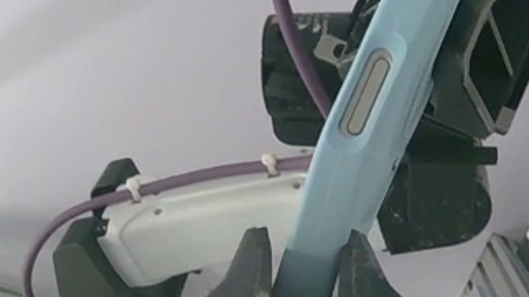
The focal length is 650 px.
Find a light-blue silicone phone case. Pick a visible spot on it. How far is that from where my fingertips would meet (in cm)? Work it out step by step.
Where the fingertips would meet: pixel (308, 244), depth ≈ 14.9 cm
Light-blue silicone phone case: pixel (384, 94), depth ≈ 13.3 cm
Ahead = object depth - fingertip depth = 13.3 - 14.9 = -1.6 cm
Right of the fingertips ≈ 1.6 cm
Down from the fingertips ≈ -3.3 cm
Total distance = sqrt(ahead^2 + right^2 + down^2) = sqrt((-1.6)^2 + 1.6^2 + (-3.3)^2) = 4.0 cm
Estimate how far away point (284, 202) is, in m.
0.36
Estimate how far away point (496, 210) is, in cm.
81.1
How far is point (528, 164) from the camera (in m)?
0.79
